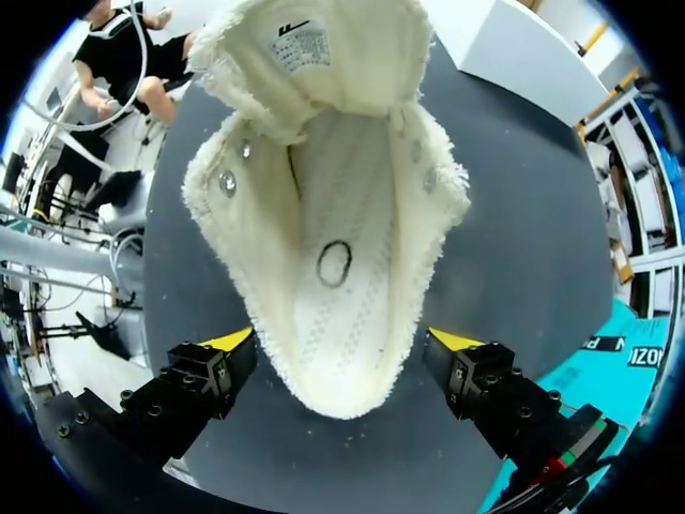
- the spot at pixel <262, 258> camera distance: 10.6 centimetres
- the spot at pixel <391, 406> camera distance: 14.6 centimetres
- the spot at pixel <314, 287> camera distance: 14.4 centimetres
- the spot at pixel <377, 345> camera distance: 13.6 centimetres
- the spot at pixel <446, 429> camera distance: 14.3 centimetres
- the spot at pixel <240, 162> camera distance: 8.1 centimetres
